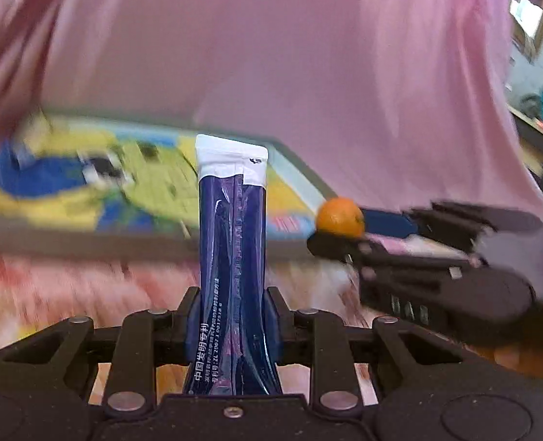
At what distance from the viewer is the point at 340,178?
24.05 inches

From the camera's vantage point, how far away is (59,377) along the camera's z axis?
6.0 cm

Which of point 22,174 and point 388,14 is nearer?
point 22,174

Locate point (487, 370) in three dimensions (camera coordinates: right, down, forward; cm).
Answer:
(4.9, 3.3, 6.6)

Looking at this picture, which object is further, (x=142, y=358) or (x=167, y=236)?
(x=167, y=236)

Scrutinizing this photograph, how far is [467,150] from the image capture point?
2.121ft

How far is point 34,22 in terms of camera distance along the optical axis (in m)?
0.29

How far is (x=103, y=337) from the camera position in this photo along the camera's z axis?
0.09 metres

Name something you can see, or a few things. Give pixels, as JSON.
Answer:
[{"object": "blue snack stick pack", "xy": [233, 244]}]

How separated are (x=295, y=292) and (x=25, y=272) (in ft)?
0.79

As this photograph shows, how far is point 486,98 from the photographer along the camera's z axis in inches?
22.78

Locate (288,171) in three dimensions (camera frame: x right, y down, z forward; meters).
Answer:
(0.023, -0.067, 0.494)

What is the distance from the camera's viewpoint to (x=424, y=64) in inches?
21.24

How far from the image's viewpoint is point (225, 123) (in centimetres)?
51.9

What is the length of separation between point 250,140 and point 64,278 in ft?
1.15

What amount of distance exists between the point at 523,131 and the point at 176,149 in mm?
1047

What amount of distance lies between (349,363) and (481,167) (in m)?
0.73

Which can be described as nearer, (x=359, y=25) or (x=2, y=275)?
(x=2, y=275)
